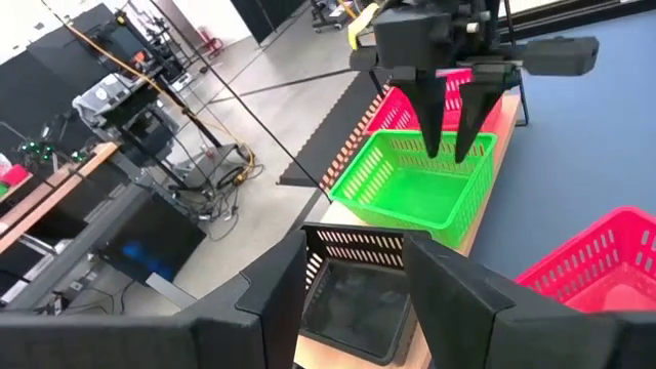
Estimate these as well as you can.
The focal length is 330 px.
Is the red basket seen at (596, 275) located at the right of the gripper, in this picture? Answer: Yes
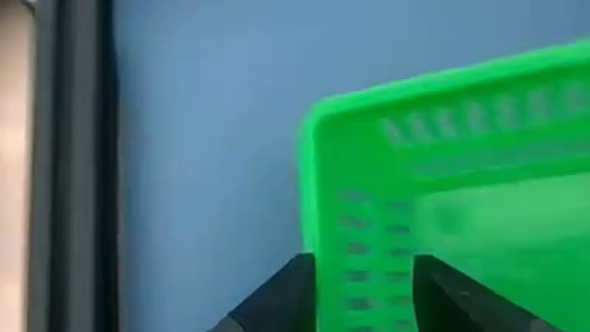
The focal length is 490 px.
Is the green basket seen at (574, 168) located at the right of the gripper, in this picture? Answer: Yes
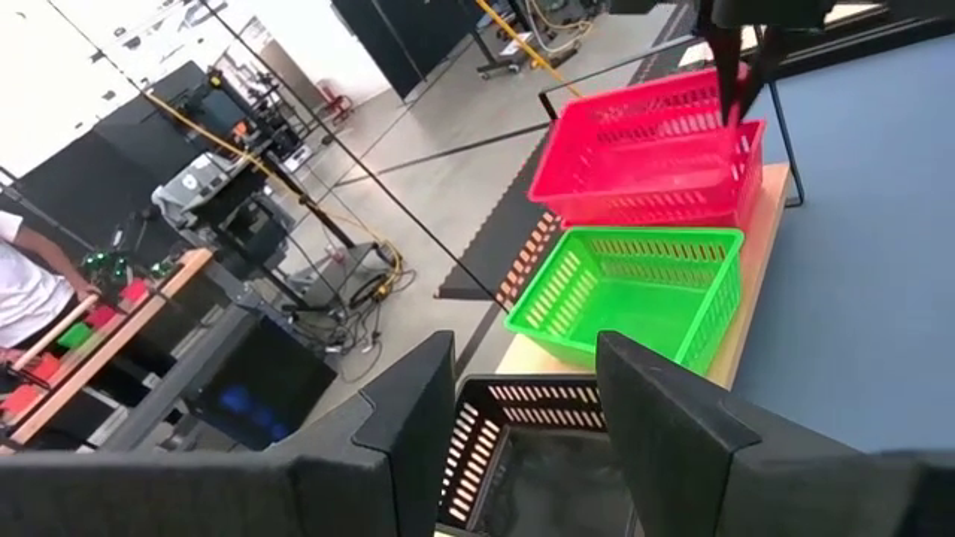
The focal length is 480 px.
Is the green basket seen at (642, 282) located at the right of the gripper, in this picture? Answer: Yes
